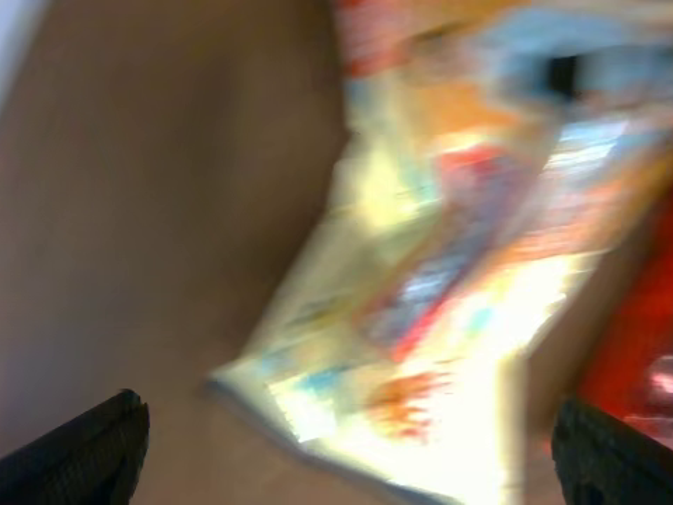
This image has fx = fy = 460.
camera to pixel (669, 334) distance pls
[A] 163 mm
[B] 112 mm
[A]
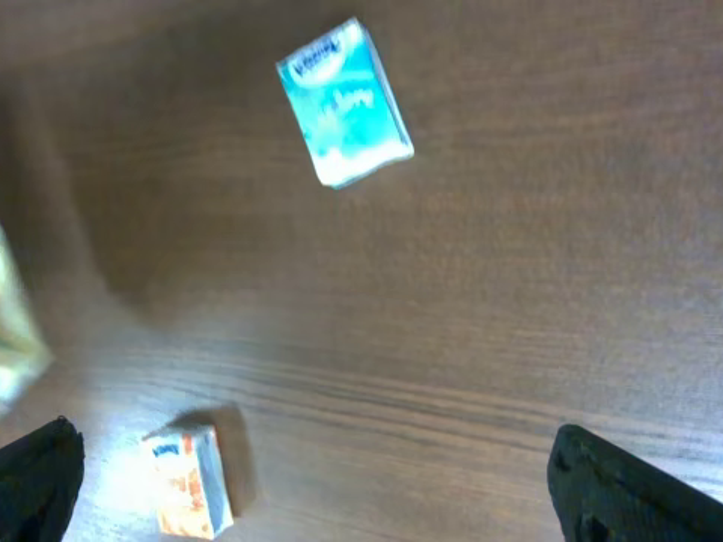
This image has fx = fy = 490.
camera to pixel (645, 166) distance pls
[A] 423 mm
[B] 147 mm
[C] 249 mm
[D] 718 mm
[C]
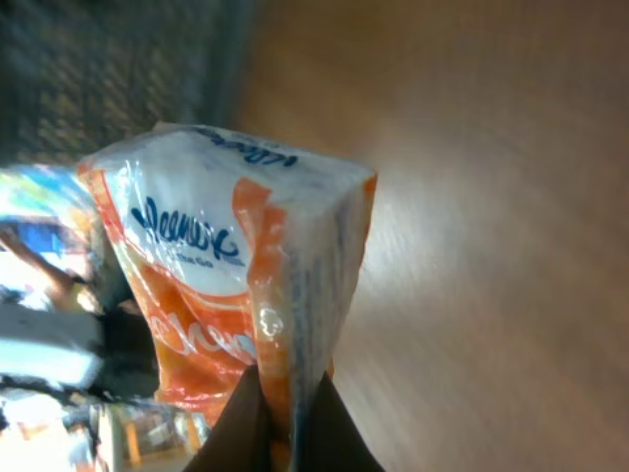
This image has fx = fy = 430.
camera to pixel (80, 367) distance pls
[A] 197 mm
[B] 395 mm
[B]
